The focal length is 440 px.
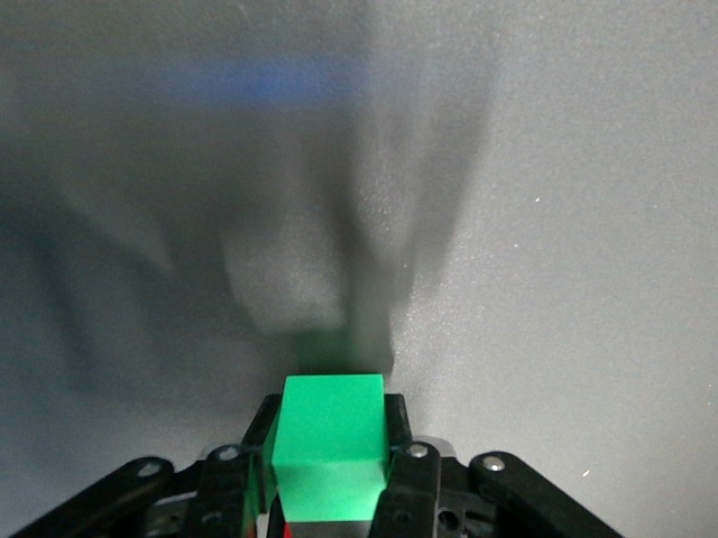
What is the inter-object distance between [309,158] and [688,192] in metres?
0.11

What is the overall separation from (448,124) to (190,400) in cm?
13.5

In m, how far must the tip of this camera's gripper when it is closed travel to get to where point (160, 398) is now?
0.07

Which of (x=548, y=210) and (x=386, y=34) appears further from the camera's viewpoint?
(x=548, y=210)

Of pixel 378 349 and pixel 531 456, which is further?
pixel 531 456

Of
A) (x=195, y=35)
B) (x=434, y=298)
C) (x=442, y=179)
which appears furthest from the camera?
(x=434, y=298)

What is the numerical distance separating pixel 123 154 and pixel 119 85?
17mm

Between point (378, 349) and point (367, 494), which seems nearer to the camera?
point (367, 494)

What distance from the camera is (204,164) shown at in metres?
0.12

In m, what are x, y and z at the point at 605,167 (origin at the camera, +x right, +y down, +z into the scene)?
(0.068, -0.030, 0.121)

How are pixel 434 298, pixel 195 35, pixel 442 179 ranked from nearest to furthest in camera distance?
1. pixel 195 35
2. pixel 442 179
3. pixel 434 298

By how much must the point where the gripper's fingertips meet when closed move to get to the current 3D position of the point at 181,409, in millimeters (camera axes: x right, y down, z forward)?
(-60, -9, 4)

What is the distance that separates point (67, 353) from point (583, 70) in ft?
0.59

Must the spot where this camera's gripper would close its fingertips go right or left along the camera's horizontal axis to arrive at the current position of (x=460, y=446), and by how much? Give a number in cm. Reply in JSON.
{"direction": "right", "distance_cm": 5.3}

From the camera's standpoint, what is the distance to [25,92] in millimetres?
103

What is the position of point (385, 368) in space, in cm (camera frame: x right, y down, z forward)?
(0.8, 3.5, 16.1)

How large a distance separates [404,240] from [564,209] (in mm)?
48

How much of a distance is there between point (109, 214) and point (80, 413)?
0.301 feet

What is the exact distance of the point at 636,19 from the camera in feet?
0.33

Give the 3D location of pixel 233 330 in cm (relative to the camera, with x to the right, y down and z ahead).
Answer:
(-4.4, 1.9, 14.7)

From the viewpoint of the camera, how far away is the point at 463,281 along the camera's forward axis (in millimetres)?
141

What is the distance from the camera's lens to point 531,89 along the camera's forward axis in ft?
0.36

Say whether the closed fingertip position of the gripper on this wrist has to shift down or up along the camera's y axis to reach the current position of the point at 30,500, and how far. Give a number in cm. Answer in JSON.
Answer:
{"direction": "down", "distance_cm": 4.1}

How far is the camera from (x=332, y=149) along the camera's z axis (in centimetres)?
11.5

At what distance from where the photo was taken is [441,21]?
0.10m

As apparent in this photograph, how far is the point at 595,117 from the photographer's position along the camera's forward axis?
0.11 m

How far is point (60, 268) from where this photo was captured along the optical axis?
0.13 meters
